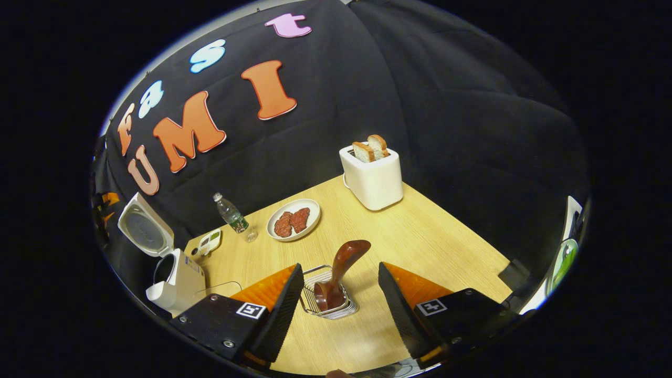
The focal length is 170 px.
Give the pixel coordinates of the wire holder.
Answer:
[339, 314]

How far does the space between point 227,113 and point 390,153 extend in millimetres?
628

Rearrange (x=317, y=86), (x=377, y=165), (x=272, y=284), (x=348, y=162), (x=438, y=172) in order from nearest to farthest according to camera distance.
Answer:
1. (x=272, y=284)
2. (x=377, y=165)
3. (x=348, y=162)
4. (x=317, y=86)
5. (x=438, y=172)

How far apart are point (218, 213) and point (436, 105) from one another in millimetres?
1115

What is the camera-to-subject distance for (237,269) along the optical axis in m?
0.41

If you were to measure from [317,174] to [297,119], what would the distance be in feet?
0.94

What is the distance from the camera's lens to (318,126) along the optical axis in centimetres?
63.5

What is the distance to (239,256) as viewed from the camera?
467 mm

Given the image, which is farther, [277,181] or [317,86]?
[277,181]

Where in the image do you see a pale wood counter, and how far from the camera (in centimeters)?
(420, 236), 34.1 centimeters

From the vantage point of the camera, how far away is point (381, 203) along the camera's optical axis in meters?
0.44

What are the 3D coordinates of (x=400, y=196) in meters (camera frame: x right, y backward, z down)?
(0.175, -0.448, 0.011)

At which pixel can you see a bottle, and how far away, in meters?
(231, 216), 0.464 meters

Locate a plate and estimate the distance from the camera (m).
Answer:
(313, 212), 0.554 m

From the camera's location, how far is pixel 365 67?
1.726ft

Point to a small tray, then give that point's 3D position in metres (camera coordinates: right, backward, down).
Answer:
(209, 242), at (-0.590, -0.571, 0.260)

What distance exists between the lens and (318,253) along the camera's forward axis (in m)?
0.40

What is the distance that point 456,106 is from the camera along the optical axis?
412 millimetres

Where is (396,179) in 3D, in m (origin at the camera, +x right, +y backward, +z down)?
(0.153, -0.417, -0.038)

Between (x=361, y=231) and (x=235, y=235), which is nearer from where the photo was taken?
(x=361, y=231)

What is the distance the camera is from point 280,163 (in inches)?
26.39

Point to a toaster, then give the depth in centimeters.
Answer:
[373,178], 40.1 centimeters

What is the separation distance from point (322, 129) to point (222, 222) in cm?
71.7
